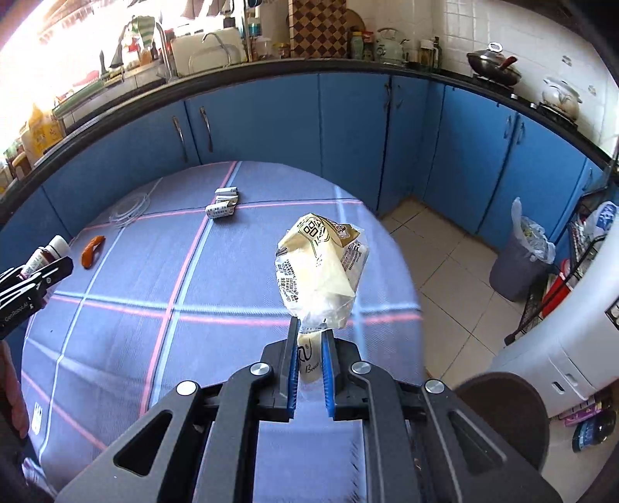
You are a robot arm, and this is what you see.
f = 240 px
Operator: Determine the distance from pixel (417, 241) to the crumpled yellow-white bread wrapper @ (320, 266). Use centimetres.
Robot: 111.5 centimeters
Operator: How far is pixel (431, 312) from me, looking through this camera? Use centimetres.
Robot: 82.8 centimeters
